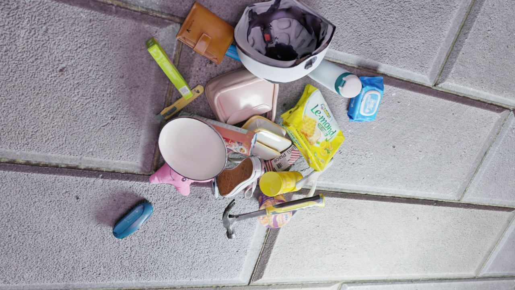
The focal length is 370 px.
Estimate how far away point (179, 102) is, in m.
1.009
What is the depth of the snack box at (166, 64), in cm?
93.2
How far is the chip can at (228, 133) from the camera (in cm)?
100.3
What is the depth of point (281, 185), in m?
1.109
